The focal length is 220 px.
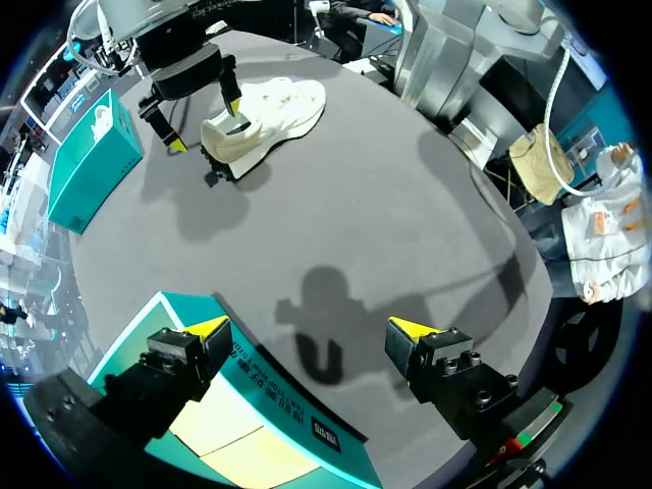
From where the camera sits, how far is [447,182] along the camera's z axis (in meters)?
0.385

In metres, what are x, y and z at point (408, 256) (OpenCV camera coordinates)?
(0.149, 0.021, 0.341)

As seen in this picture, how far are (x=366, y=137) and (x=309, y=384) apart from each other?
468mm

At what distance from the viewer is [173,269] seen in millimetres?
315

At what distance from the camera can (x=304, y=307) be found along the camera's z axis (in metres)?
0.314

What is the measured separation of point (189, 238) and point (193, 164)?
0.163 meters

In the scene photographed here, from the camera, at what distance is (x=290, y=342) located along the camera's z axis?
29.9 centimetres

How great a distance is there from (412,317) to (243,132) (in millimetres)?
401

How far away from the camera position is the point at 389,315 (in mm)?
316

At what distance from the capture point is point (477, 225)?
14.38 inches

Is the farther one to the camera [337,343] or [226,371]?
[337,343]

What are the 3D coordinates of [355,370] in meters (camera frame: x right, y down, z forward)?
(0.055, 0.196, 0.291)

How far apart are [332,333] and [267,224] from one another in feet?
0.657

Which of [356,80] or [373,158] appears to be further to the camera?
[356,80]

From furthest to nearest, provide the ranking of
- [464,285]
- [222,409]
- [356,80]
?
[356,80] > [464,285] > [222,409]

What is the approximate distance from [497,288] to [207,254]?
1.869ft

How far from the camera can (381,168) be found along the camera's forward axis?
383mm

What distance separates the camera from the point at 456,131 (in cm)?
71.9

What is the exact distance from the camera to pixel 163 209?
342 millimetres

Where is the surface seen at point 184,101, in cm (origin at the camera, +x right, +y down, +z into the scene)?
(-38.5, -40.9, 42.6)

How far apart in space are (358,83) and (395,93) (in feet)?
1.385

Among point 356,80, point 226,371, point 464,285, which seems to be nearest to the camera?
point 226,371

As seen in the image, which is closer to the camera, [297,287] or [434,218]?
[297,287]
